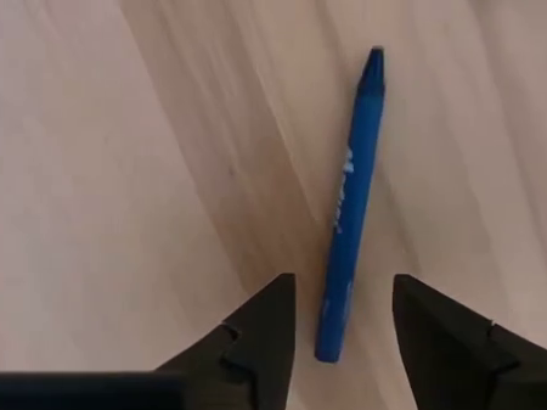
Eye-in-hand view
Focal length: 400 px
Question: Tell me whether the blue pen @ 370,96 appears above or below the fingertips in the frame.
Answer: above

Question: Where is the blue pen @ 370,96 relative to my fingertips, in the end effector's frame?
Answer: 0.2 inches right / 2.0 inches up / 0.5 inches forward

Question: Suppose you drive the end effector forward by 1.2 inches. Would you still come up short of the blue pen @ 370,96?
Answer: no

